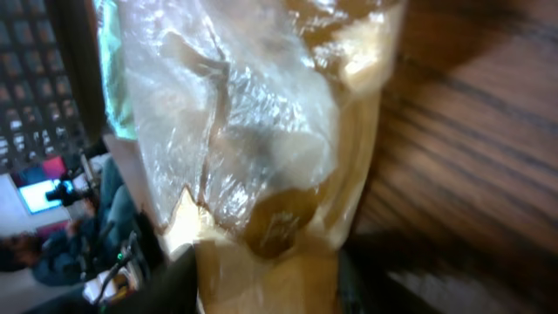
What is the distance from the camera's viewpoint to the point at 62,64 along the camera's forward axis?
402mm

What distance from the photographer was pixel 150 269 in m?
0.40

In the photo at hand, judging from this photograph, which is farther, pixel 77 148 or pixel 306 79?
pixel 77 148

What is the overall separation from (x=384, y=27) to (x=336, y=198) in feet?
0.15

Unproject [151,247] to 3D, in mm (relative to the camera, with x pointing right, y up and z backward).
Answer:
(-189, -138, -426)

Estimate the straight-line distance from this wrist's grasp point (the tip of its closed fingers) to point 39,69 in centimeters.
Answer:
46.3

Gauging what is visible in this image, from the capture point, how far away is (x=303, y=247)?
87 mm

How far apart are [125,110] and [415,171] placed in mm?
210

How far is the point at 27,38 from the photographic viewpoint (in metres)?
0.36

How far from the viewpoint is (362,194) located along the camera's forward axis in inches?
3.22

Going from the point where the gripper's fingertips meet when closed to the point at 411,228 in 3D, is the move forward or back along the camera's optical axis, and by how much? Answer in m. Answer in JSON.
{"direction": "back", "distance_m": 0.020}

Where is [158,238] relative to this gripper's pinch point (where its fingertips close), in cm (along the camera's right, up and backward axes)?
(-17.4, -8.7, -32.0)

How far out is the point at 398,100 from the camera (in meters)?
0.07

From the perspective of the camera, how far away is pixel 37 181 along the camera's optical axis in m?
2.20

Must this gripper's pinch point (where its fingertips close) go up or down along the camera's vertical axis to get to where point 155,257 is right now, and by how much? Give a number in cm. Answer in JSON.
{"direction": "down", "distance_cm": 11.6}

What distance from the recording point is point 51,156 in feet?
1.46

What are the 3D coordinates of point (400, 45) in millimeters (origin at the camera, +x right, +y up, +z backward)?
(27, 24, -62)

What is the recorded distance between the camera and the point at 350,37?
69 mm

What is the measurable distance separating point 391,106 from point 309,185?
0.03 meters

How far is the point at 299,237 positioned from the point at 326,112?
3.9 cm

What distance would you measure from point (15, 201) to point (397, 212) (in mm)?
2950

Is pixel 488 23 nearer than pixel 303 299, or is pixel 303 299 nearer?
pixel 488 23

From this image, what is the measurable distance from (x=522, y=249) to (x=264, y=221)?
0.06 meters

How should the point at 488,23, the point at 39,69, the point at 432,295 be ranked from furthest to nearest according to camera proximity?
the point at 39,69 → the point at 432,295 → the point at 488,23

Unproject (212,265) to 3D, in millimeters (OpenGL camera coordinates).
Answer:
(-19, -33, -85)

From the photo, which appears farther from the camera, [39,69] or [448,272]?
[39,69]

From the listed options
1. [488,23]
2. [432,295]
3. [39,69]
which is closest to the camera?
[488,23]
